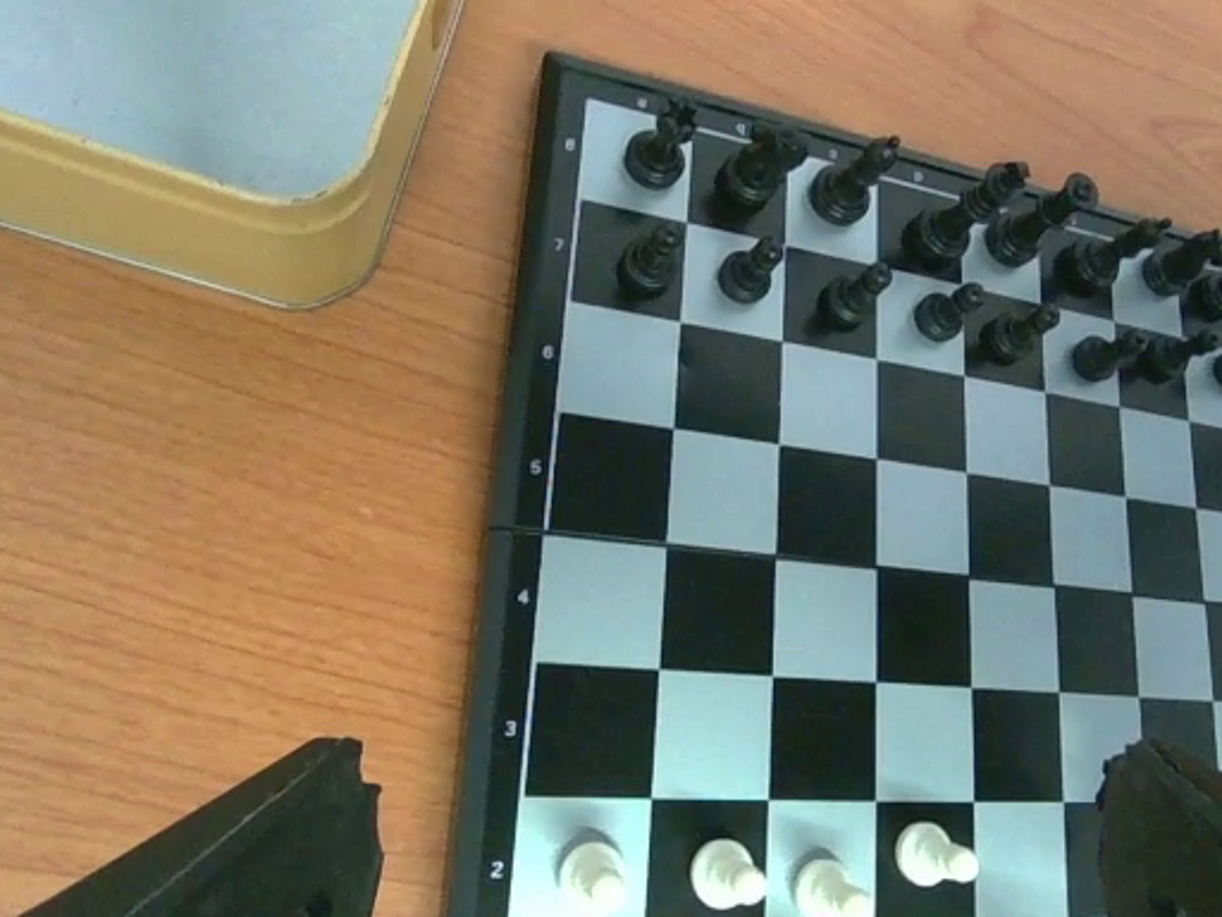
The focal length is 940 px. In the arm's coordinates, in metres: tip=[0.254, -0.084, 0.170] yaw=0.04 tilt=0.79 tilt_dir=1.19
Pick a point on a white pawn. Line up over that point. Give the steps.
White pawn: at (929, 858)
Going straight down, the gripper lands at: (513, 759)
Error right in the picture ≈ 0.108 m
Error up in the picture ≈ -0.026 m
Picture right, in the arm's axes = (cos(yaw), sin(yaw)) = (cos(0.04), sin(0.04)) = (0.999, 0.040)
Picture up, in the arm's axes = (-sin(yaw), cos(yaw)) = (-0.040, 0.999)
Move = error right × picture right + error up × picture up = 0.108 × (0.999, 0.040) + (-0.026) × (-0.040, 0.999) = (0.109, -0.022) m
New position = tip + move = (0.254, -0.084) + (0.109, -0.022) = (0.363, -0.106) m
Distance to move = √(0.109² + (-0.022)²) = 0.111 m
Already lined up (within 0.02 m)? 0.111 ≥ 0.02, so no
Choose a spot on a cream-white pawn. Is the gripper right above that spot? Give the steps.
Cream-white pawn: at (826, 899)
Going straight down, the gripper lands at: (513, 759)
Error right in the picture ≈ 0.077 m
Error up in the picture ≈ -0.034 m
Picture right, in the arm's axes = (cos(yaw), sin(yaw)) = (cos(0.04), sin(0.04)) = (0.999, 0.040)
Picture up, in the arm's axes = (-sin(yaw), cos(yaw)) = (-0.040, 0.999)
Move = error right × picture right + error up × picture up = 0.077 × (0.999, 0.040) + (-0.034) × (-0.040, 0.999) = (0.078, -0.031) m
New position = tip + move = (0.254, -0.084) + (0.078, -0.031) = (0.332, -0.115) m
Distance to move = √(0.078² + (-0.031)²) = 0.084 m
Lined up (within 0.02 m)? 0.084 ≥ 0.02, so no
